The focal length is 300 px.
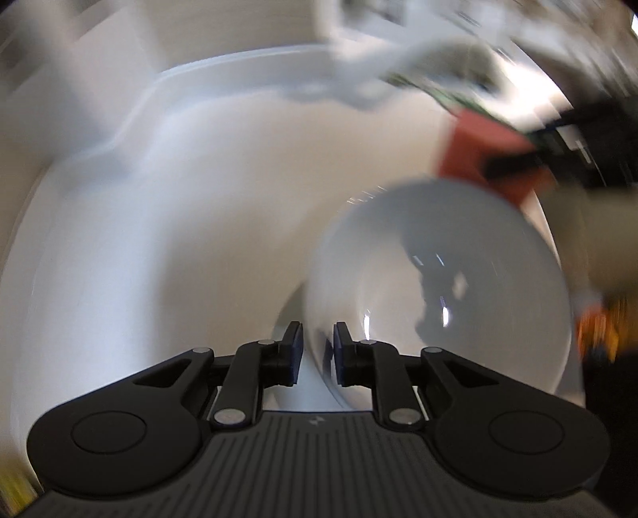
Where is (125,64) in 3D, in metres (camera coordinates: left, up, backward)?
(0.221, 0.218, -0.215)

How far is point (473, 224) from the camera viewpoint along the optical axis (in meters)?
0.168

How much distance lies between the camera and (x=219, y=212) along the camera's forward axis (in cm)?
24.9

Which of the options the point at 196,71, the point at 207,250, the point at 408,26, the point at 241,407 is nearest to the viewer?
the point at 241,407

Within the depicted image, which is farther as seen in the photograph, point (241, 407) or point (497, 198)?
point (497, 198)

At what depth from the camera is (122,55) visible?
206 millimetres

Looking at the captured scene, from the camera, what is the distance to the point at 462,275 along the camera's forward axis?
17.9cm

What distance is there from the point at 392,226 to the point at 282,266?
0.089m

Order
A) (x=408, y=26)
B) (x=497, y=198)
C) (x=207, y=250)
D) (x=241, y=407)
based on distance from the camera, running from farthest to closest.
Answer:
(x=408, y=26) → (x=207, y=250) → (x=497, y=198) → (x=241, y=407)

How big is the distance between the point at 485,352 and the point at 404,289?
2.71 inches

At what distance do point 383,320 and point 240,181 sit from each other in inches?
7.13

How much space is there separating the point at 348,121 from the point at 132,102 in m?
0.252

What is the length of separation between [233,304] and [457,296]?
158 mm

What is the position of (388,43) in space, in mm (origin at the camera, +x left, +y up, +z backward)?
(-108, 364, -386)

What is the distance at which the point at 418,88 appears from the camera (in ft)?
1.075

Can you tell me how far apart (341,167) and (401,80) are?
189 mm

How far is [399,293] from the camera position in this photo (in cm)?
18.6

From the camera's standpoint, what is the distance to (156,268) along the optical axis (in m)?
0.226

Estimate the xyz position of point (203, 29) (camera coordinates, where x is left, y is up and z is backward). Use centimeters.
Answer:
(14.5, 27.8, -25.1)

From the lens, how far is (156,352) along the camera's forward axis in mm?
194

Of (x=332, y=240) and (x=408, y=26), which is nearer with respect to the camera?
(x=332, y=240)

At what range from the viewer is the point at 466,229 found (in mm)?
171

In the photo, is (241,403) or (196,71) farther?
(196,71)
